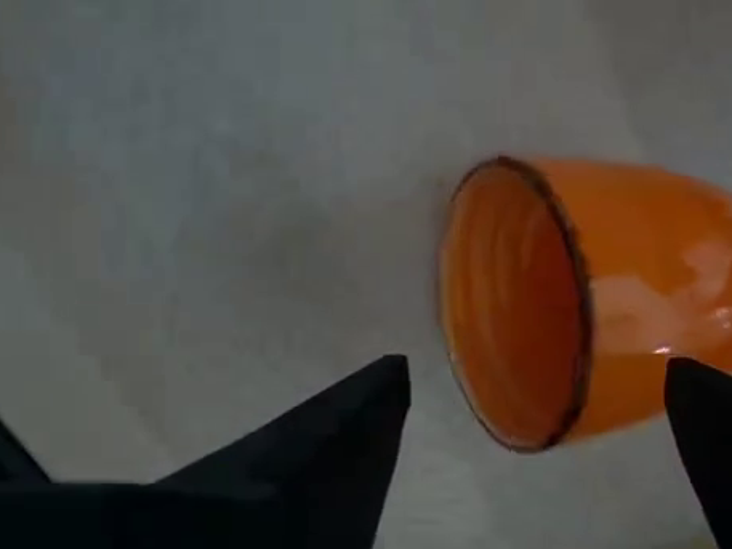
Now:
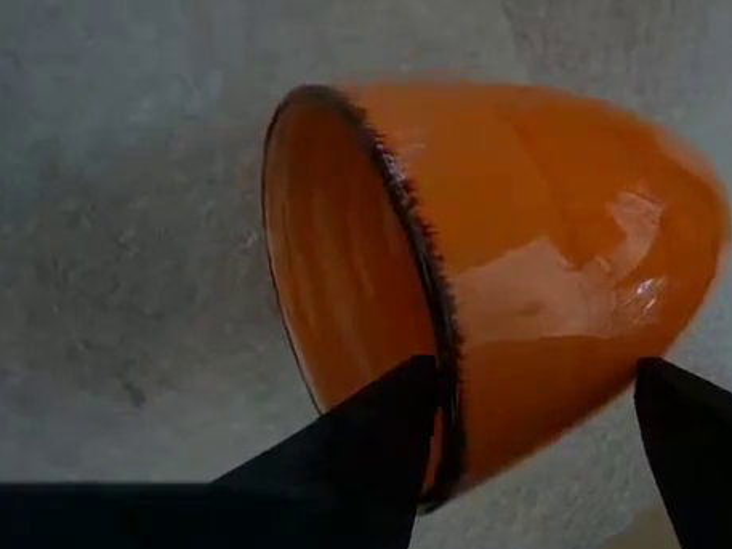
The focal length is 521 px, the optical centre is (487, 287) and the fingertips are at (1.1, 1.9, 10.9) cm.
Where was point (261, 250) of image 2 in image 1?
[433, 272]
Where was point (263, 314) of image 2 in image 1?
[424, 319]
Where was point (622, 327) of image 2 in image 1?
[702, 341]
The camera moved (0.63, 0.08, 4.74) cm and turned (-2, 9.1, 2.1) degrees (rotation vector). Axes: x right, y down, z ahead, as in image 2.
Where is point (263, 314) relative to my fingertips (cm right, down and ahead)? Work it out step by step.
Same point in image 1: (424, 319)
Lens distortion: small
Without the rotation = (424, 319) rotated by (2, -9.1, -2.1) degrees = (339, 305)
Shift in x = 339 - 263 = 76 px
Pixels from centre = 339 - 487 = -148 px
Depth = (focal length × move right - pixels from centre × move ahead) / shift = (521 × 0.63 - (-148) × 4.74) / 76 = (328.23 - (-701.52)) / 76 = 1029.75 / 76 = 13.5 cm
Right of the camera = (x - centre x) × depth / focal length = (263 - 487) × 13.5 / 521 = -5.8 cm
Down from the camera = (y - centre y) × depth / focal length = (314 - 287) × 13.5 / 521 = 0.7 cm
From the fingertips = (right, down, depth) - fingertips = (-5.8, 0.7, 13.5) - (1.1, 1.9, 10.9) = (-6.9, -1.2, 2.6) cm
If I closed now, would that point be between the fingertips? no
